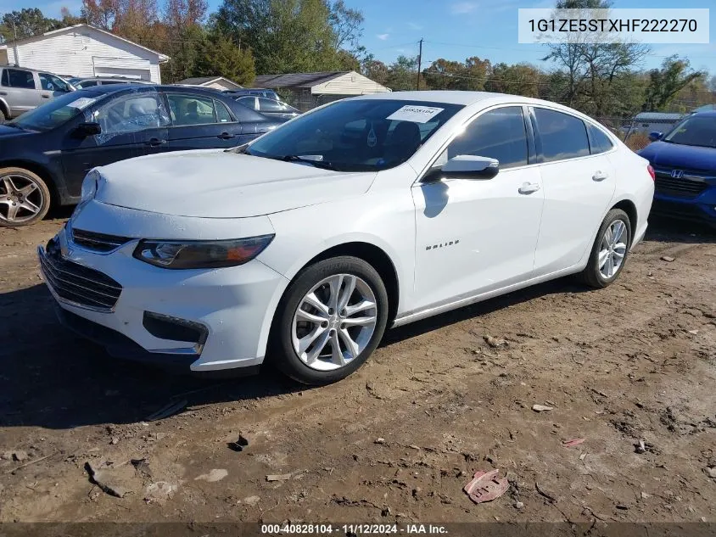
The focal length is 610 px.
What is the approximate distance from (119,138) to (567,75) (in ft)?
128

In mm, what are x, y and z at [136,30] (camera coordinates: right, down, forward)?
(-23335, -25075, 64705)

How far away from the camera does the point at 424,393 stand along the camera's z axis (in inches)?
142

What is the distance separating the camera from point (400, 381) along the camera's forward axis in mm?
3722

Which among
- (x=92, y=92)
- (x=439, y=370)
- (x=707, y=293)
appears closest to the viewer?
(x=439, y=370)

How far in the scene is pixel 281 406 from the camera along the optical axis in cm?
334

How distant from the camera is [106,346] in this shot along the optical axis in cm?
311

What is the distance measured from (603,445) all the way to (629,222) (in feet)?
9.92

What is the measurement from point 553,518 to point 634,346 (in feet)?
7.44

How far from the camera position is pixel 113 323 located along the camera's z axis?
10.1ft

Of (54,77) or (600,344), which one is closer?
(600,344)

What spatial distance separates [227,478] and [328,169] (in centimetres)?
192

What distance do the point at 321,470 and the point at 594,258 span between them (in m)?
3.52

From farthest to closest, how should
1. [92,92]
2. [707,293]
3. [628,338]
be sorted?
[92,92], [707,293], [628,338]

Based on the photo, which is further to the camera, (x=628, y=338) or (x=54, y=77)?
(x=54, y=77)

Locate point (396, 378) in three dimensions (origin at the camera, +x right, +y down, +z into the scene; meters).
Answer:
(0.24, 0.67, 3.75)

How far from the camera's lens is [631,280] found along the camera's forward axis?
20.0 ft

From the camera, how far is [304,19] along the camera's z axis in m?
59.8

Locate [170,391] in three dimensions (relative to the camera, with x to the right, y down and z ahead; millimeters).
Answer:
(-1044, 683, 3417)

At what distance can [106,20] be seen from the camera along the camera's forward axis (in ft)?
223

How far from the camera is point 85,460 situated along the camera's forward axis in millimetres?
2786

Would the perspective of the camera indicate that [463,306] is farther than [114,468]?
Yes

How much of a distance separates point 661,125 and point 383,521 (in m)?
26.3
